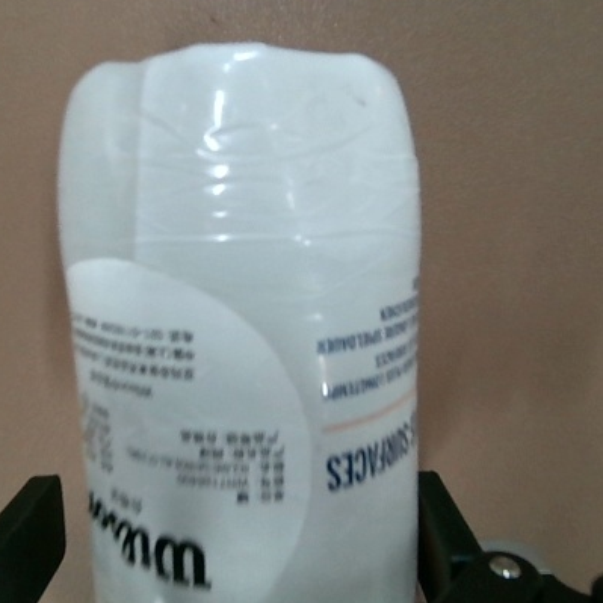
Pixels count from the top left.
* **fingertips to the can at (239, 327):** 8.4 cm
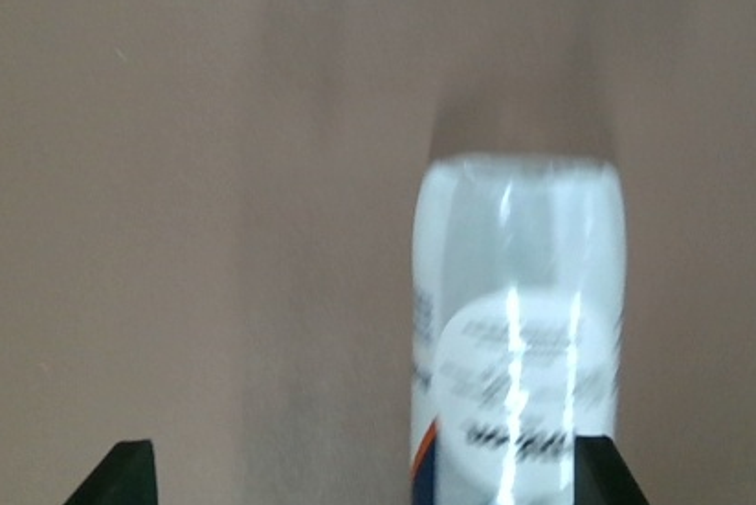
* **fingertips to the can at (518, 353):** 7.9 cm
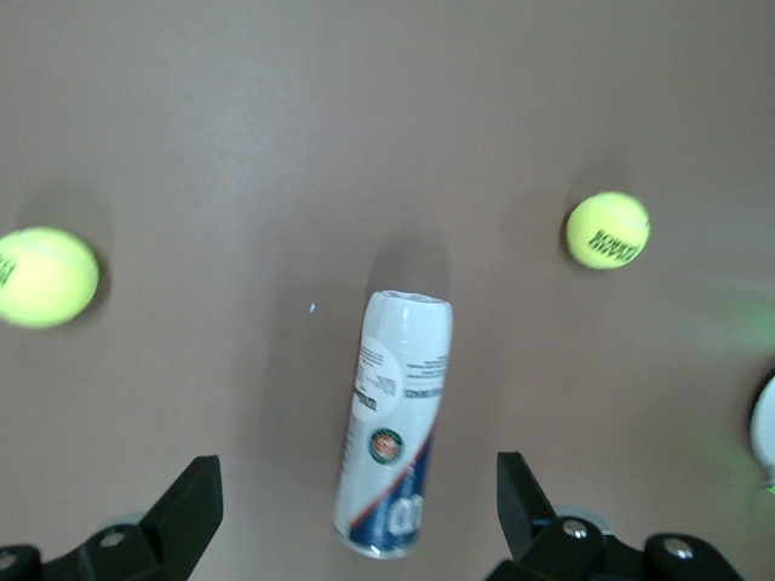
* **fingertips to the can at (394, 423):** 21.1 cm
